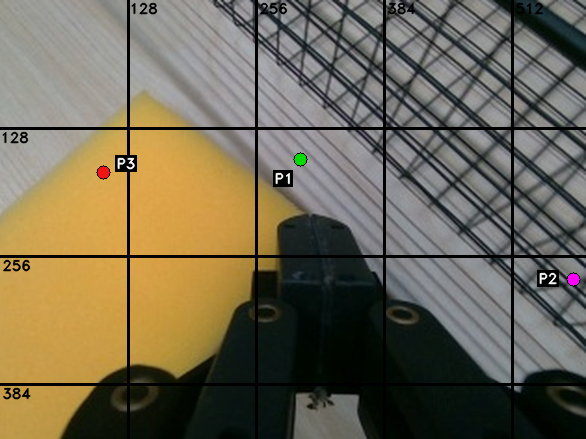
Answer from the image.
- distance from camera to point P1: 149 millimetres
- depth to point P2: 139 millimetres
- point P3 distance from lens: 129 millimetres
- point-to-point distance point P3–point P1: 68 millimetres
